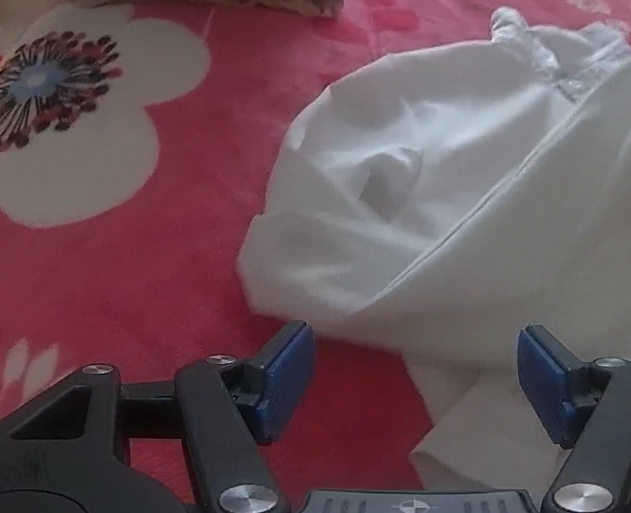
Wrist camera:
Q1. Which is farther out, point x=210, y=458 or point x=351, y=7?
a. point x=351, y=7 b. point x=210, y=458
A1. a. point x=351, y=7

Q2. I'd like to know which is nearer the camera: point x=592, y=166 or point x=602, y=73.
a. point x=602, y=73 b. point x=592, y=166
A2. b. point x=592, y=166

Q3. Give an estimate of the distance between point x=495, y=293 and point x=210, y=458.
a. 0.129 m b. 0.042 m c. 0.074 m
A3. a. 0.129 m

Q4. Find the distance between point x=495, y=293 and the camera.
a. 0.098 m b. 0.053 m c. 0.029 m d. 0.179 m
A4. d. 0.179 m

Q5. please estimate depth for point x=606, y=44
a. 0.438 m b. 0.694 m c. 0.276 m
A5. a. 0.438 m

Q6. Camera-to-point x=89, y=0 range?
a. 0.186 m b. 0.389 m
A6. b. 0.389 m

